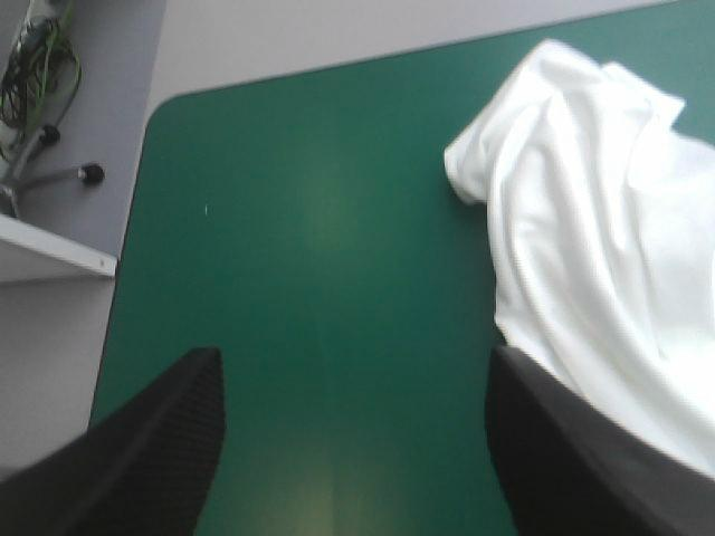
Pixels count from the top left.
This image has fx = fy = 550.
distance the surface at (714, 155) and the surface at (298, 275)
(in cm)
Approximately 26.2 cm

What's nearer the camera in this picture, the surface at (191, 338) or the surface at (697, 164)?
The surface at (697, 164)

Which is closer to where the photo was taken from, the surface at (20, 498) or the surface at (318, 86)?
The surface at (20, 498)

